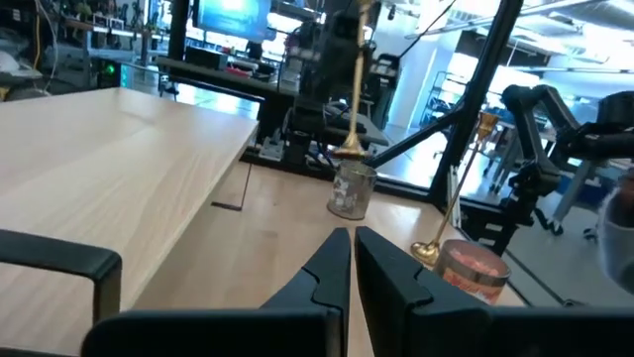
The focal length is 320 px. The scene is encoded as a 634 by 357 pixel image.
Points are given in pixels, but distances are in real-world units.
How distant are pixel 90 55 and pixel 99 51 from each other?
0.157m

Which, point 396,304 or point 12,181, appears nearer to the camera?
point 396,304

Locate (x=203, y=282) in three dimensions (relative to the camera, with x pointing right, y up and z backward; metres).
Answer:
(-0.126, -0.108, -0.346)

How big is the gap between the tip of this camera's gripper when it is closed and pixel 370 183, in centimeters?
48.4

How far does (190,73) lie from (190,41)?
0.344 ft

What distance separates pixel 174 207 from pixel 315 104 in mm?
571

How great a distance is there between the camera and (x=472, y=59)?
14.680 feet

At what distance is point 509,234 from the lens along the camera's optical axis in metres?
0.852

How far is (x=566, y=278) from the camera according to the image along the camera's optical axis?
2848 mm

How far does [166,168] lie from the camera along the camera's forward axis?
0.766 ft

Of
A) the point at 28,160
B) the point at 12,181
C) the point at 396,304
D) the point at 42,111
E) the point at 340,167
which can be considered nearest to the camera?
the point at 396,304

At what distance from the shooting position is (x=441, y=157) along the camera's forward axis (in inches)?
32.23

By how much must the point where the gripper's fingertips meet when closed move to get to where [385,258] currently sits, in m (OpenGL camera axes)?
(0.006, 0.000, 0.030)

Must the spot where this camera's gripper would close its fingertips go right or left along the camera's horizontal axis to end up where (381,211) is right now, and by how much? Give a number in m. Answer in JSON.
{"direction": "right", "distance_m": 0.121}

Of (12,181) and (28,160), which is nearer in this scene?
(12,181)

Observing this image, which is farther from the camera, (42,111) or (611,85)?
(611,85)

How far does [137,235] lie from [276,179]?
1.750 ft

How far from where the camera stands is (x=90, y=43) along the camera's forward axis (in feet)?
13.809

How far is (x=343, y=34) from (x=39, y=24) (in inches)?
185.24

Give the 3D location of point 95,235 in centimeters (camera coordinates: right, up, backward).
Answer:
(-10.3, -2.5, -14.6)

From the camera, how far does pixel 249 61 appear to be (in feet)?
3.662

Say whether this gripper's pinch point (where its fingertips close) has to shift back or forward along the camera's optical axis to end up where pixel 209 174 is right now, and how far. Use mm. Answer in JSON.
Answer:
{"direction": "forward", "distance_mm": 134}

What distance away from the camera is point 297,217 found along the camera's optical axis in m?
0.550

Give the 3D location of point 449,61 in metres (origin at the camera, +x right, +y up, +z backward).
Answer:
(1.833, 1.695, -4.508)

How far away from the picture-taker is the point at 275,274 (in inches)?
15.39

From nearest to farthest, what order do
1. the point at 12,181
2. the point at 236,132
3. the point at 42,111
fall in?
the point at 12,181, the point at 42,111, the point at 236,132
